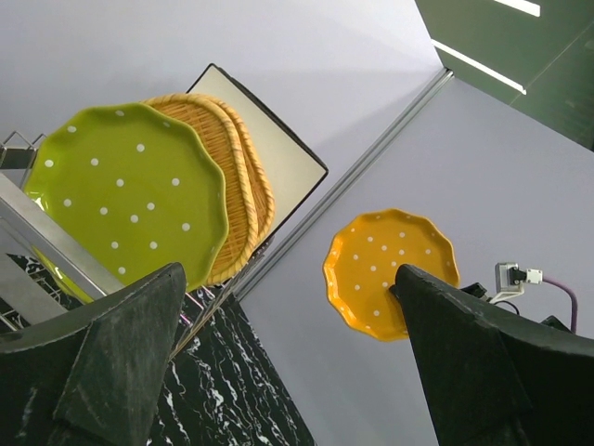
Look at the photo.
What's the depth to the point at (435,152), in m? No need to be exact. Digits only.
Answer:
0.98
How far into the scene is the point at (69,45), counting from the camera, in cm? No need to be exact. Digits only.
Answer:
53
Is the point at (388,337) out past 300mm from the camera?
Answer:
Yes.
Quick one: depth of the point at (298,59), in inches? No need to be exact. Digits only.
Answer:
30
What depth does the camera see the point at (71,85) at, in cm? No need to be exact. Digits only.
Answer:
57
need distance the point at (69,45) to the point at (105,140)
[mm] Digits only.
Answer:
311
